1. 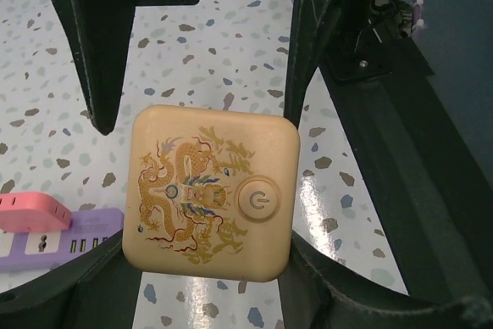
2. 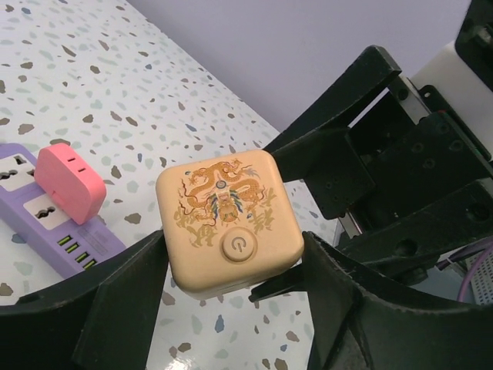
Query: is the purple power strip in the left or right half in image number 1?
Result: left
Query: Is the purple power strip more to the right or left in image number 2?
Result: left
